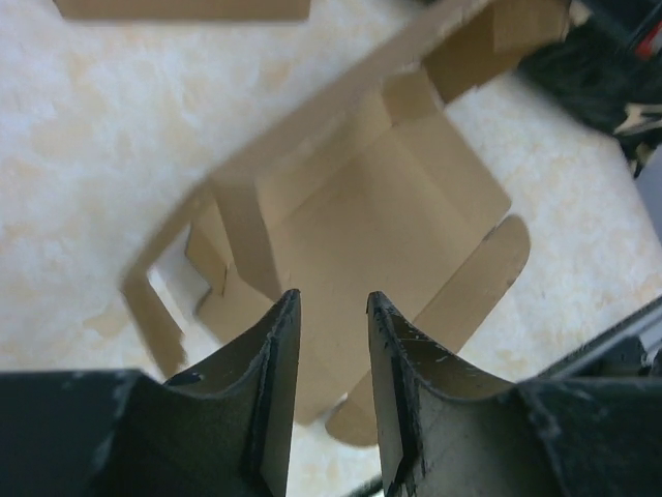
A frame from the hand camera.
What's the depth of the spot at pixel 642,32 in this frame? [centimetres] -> roughly 22.2 cm
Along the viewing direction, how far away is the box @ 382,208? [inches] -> roughly 18.8 in
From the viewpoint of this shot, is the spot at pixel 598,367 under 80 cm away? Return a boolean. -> true
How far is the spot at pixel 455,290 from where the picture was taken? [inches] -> roughly 19.4 in
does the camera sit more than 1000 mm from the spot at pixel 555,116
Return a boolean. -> false
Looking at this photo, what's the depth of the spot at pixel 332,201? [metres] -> roughly 0.456 m
